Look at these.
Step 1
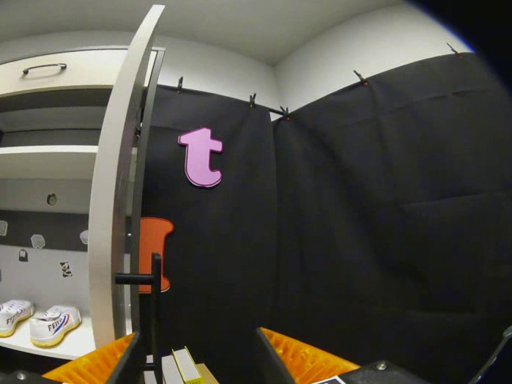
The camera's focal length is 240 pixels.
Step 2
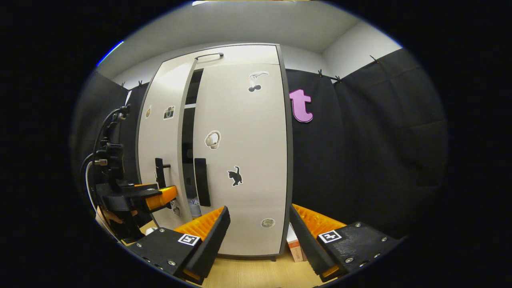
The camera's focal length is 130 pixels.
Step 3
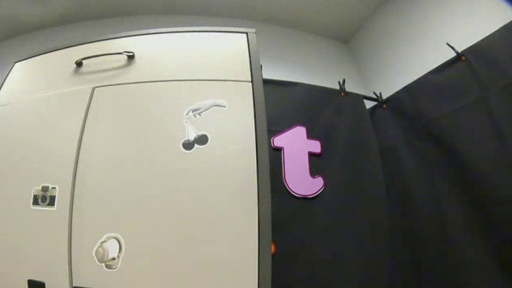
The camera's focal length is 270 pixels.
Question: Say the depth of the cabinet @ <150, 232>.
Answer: 27.1 centimetres

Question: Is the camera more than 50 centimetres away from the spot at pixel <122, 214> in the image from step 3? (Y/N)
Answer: N

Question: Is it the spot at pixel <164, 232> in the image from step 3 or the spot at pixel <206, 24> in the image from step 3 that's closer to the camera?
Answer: the spot at pixel <164, 232> in the image from step 3

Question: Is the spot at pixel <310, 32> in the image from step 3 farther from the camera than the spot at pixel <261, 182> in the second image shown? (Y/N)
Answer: Y

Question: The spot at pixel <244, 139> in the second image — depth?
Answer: 31.1 centimetres

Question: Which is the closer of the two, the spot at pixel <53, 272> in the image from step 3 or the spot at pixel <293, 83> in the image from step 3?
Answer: the spot at pixel <53, 272> in the image from step 3

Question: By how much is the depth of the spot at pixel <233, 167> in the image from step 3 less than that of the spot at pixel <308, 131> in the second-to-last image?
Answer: 40.1 centimetres

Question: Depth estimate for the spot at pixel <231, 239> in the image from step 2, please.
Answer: 29.9 centimetres

